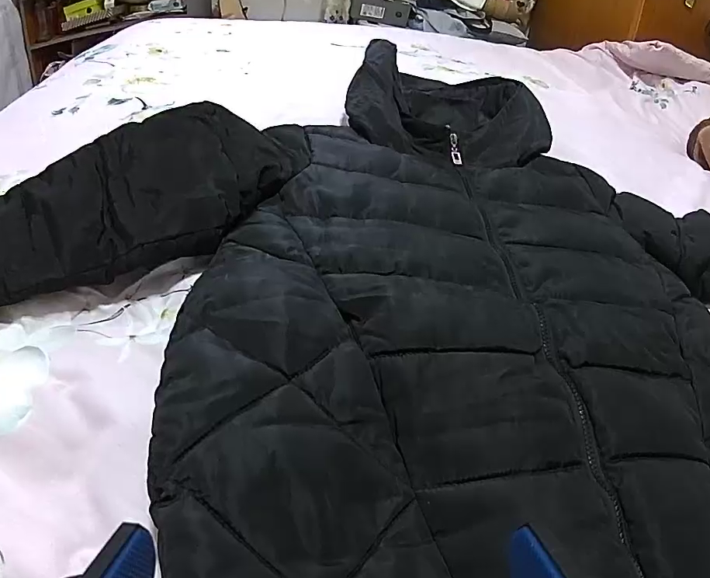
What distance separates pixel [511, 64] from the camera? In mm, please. 1087mm
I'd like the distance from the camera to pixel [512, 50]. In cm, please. 123.7cm
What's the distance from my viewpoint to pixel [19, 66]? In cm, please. 137.6cm
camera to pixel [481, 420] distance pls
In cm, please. 25.5cm
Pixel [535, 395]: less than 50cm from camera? Yes
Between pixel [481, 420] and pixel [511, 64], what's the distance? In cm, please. 111.2cm
